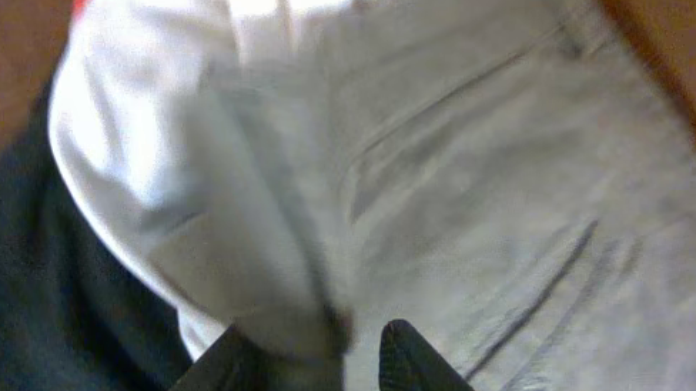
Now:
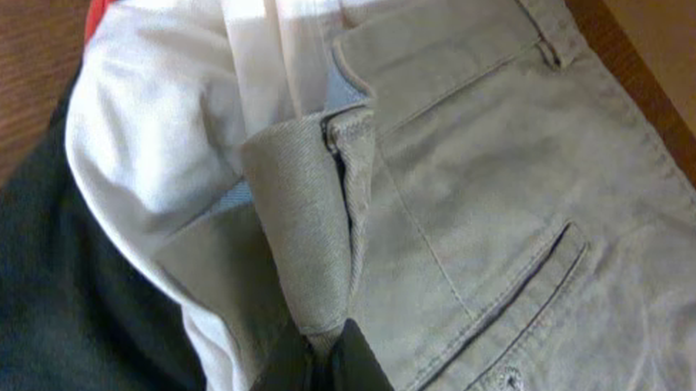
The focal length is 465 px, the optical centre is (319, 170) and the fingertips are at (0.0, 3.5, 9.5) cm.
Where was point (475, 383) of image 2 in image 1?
out of view
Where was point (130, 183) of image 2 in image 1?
[122, 175]
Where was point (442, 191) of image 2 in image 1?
[460, 187]
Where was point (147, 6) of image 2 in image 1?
out of view
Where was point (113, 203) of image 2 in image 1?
[103, 198]
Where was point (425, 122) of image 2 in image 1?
[439, 112]
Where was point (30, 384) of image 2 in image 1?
out of view
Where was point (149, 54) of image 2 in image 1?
[142, 35]
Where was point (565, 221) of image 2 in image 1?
[591, 219]
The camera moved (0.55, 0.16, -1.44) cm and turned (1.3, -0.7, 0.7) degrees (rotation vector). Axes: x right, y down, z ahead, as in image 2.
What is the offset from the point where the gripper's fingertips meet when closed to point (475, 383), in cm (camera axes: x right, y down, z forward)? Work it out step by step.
In image 1: out of view, so can't triangulate
Estimated depth ≈ 15.2 cm
Right of the camera = (x − centre x) × depth ÷ focal length = (475 − 319) × 15.2 ÷ 465 = 5.1 cm
Down from the camera = (y − centre y) × depth ÷ focal length = (383 − 170) × 15.2 ÷ 465 = 7.0 cm
Offset = (right, down, depth) − fingertips = (5.1, 7.0, 15.2) − (0.0, 3.5, 9.5) = (5.1, 3.5, 5.7) cm
Between the fingers? no
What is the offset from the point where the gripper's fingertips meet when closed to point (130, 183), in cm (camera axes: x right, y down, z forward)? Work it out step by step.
In image 1: (122, 175)
Lens distortion: small
Without the rotation = (122, 175) rotated by (-1.3, 0.7, -0.7) degrees = (129, 188)
Shift in y = 188 − 183 = 5 px, too small to triangulate
Estimated depth ≈ 14.4 cm
Right of the camera = (x − centre x) × depth ÷ focal length = (130 − 319) × 14.4 ÷ 465 = -5.9 cm
Down from the camera = (y − centre y) × depth ÷ focal length = (183 − 170) × 14.4 ÷ 465 = 0.4 cm
Offset = (right, down, depth) − fingertips = (-5.9, 0.4, 14.4) − (0.0, 3.5, 9.5) = (-5.9, -3.1, 4.9) cm
Between the fingers? no
